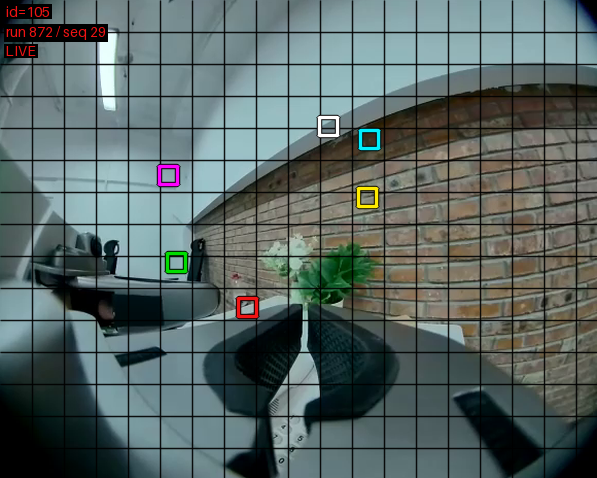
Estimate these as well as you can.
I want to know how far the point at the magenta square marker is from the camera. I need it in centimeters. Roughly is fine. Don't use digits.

two hundred twenty centimetres

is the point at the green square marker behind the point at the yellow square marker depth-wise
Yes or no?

yes

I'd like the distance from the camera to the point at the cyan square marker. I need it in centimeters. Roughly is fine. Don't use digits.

forty-seven centimetres

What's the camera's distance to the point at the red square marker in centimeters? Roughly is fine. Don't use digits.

sixty-nine centimetres

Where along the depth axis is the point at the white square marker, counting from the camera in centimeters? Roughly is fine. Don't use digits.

forty-five centimetres

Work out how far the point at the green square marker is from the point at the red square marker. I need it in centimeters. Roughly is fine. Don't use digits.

two hundred forty-three centimetres

